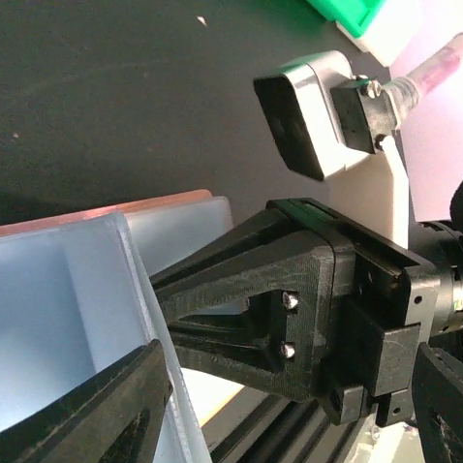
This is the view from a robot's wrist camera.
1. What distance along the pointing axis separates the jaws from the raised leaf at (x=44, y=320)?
2.0 cm
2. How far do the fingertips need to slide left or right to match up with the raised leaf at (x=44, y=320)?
left by 7.6 cm
